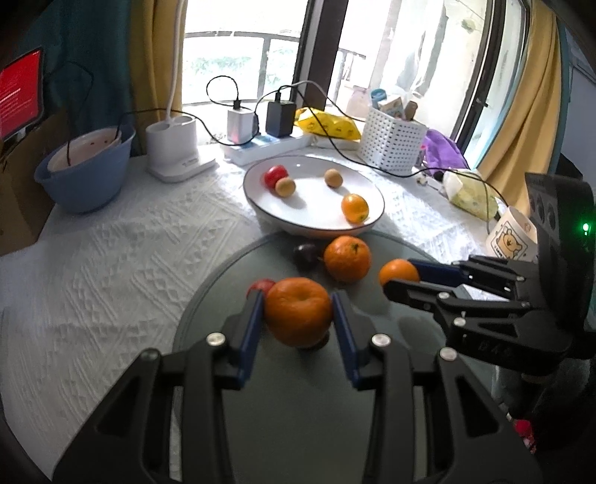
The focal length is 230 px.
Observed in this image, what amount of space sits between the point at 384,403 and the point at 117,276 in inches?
9.14

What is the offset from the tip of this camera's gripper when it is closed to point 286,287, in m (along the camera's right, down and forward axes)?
(-0.005, -0.010, -0.013)

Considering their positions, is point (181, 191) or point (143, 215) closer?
point (143, 215)

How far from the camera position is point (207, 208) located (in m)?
0.262

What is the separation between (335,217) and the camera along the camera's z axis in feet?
0.892

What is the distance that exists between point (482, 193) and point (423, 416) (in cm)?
42.6

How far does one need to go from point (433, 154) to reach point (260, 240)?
0.452 metres

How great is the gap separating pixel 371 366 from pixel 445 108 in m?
1.688

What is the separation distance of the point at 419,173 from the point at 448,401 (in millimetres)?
498

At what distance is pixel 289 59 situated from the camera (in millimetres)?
1513

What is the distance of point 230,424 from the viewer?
0.359 ft

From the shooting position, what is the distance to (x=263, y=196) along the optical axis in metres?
0.280

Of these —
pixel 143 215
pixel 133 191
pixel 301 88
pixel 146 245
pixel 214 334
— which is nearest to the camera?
pixel 214 334

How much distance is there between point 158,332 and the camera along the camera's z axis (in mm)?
147

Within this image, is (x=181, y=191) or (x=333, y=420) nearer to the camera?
(x=333, y=420)

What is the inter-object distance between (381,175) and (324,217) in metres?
0.209

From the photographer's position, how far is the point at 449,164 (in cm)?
43.0

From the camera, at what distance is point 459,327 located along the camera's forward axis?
91 mm

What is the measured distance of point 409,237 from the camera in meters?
0.280

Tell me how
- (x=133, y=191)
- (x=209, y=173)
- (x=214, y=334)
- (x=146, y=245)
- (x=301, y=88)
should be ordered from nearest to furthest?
1. (x=214, y=334)
2. (x=146, y=245)
3. (x=133, y=191)
4. (x=209, y=173)
5. (x=301, y=88)

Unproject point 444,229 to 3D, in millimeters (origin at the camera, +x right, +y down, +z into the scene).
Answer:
(236, -17, 309)

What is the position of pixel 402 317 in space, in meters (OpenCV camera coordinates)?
(0.100, 0.073, 0.190)

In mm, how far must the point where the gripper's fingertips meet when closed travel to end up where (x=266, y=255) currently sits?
97

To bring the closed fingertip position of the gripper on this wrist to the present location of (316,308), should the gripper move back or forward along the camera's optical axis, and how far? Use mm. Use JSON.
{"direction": "back", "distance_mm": 21}

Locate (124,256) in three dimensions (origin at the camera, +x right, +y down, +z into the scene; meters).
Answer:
(-0.177, 0.017, 0.187)

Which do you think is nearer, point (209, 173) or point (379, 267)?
point (379, 267)

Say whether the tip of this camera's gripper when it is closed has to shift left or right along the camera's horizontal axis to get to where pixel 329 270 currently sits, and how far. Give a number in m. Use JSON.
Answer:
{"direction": "right", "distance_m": 0.030}
